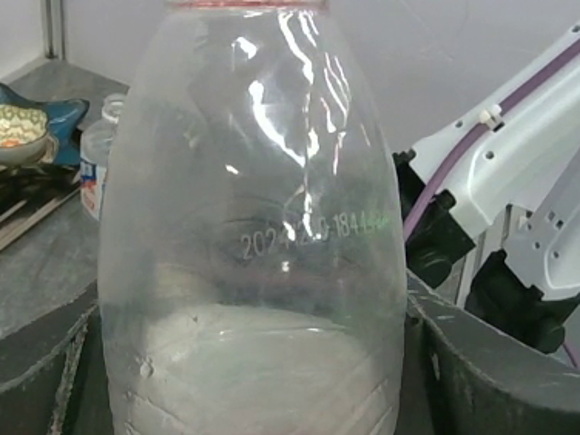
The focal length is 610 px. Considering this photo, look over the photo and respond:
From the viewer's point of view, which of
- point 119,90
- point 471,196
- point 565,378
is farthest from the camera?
point 119,90

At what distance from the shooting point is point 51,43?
3.225 feet

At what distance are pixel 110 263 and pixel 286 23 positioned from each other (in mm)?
47

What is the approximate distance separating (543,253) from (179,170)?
0.494 meters

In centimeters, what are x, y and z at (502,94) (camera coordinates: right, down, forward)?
(13.9, -8.1, 39.8)

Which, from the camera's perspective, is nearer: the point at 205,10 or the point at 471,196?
the point at 205,10

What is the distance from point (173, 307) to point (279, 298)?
0.016 metres

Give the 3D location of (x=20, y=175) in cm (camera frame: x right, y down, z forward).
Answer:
(-32.6, -5.2, 71.6)

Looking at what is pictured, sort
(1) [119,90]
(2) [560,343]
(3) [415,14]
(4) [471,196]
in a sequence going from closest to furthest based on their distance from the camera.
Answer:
(4) [471,196]
(2) [560,343]
(3) [415,14]
(1) [119,90]

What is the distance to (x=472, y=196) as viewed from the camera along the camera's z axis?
1.263 feet

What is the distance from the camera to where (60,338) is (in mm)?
91

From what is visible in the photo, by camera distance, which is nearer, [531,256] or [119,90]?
[531,256]

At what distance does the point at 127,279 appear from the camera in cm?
9.4

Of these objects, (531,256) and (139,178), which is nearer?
(139,178)

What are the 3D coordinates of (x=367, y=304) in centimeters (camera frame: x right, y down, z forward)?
(1.2, 1.4, 9.6)

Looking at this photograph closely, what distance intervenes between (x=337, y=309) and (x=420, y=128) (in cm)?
80.2

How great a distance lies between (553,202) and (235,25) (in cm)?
48.2

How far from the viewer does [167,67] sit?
90mm

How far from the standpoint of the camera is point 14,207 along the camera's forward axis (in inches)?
27.30

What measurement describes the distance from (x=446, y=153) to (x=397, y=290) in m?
0.310

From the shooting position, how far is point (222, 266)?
88 millimetres

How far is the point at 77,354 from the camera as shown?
0.292 feet

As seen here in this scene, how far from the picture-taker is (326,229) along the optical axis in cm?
9.0
